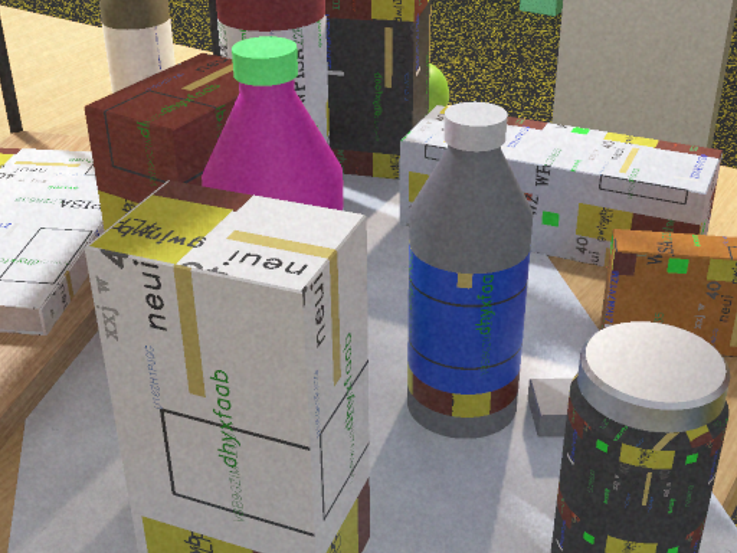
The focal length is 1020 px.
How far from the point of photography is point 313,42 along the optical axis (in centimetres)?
70.1

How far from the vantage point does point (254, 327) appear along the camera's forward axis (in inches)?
14.41

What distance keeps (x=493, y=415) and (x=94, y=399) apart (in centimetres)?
22.9

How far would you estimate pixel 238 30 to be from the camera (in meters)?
0.687

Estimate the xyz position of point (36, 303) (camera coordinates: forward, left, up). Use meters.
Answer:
(0.605, 0.199, -0.016)

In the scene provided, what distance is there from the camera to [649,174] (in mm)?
673

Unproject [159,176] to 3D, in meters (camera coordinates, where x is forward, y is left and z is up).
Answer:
(0.549, 0.114, 0.054)

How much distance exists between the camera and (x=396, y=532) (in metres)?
0.497

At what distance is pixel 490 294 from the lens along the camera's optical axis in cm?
50.7

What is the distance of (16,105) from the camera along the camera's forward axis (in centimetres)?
86.3

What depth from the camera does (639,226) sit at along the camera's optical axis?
68.0 centimetres

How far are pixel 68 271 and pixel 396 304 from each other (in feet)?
0.694

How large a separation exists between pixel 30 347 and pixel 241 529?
0.778 ft

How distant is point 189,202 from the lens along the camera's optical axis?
1.335ft

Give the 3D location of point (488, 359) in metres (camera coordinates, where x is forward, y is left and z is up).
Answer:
(0.529, -0.062, -0.043)

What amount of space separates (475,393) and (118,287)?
8.89 inches
